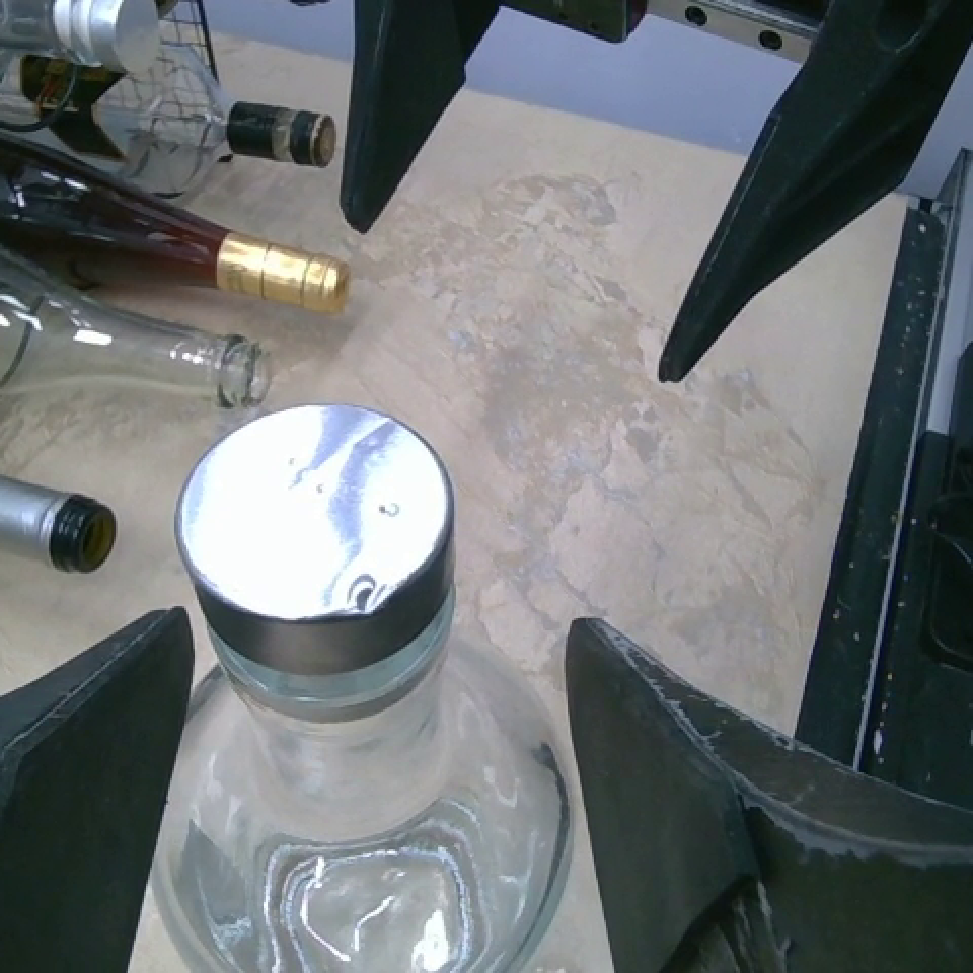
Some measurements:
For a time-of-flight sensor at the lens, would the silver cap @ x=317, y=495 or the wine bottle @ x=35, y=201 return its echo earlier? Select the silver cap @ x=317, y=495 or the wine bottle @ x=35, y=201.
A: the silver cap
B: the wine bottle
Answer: A
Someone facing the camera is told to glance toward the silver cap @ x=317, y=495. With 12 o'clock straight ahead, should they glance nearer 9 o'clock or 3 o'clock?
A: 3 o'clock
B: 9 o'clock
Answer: A
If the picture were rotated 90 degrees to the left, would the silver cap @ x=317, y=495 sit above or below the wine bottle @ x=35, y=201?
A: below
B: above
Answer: B
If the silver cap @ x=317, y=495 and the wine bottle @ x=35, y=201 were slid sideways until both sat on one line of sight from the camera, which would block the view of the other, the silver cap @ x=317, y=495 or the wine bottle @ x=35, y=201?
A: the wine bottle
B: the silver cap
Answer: B
